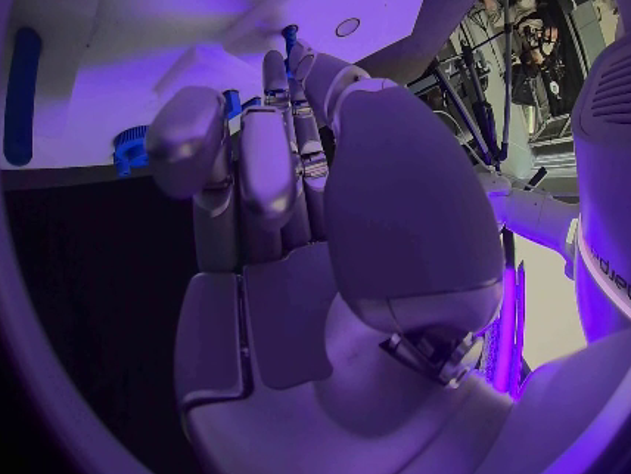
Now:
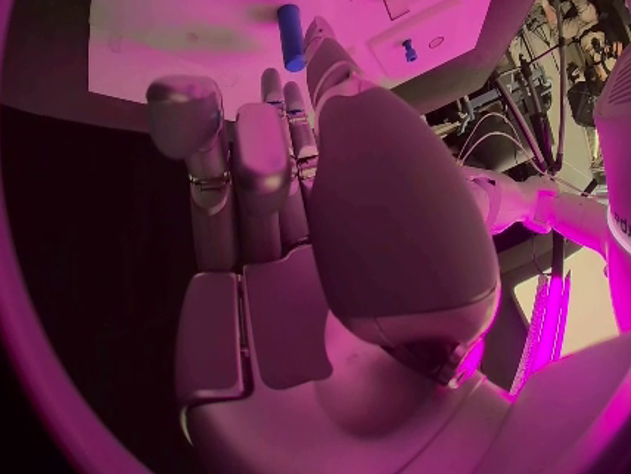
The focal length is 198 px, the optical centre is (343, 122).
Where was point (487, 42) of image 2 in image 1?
[426, 30]
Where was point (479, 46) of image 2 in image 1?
[416, 34]
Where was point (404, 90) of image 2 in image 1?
hidden
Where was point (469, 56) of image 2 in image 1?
[404, 44]
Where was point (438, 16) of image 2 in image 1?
out of view
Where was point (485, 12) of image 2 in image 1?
out of view
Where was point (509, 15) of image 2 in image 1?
out of view
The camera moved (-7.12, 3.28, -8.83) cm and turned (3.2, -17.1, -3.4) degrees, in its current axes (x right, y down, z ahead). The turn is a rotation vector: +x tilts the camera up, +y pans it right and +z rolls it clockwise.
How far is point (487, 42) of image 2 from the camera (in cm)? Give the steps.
In image 1: (426, 30)
Lens distortion: too large to triangulate
Depth by eye ~ 29.7 cm
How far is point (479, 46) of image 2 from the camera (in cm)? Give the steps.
In image 1: (416, 34)
Lens distortion: too large to triangulate
Depth by eye ~ 30.4 cm
